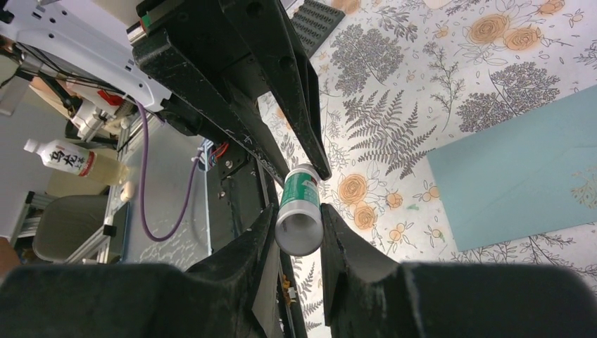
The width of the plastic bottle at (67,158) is 0.072 metres.
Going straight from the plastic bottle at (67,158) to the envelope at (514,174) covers 0.932 metres.
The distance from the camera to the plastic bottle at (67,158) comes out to 0.767 metres.
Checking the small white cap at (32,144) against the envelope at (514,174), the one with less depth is the envelope.
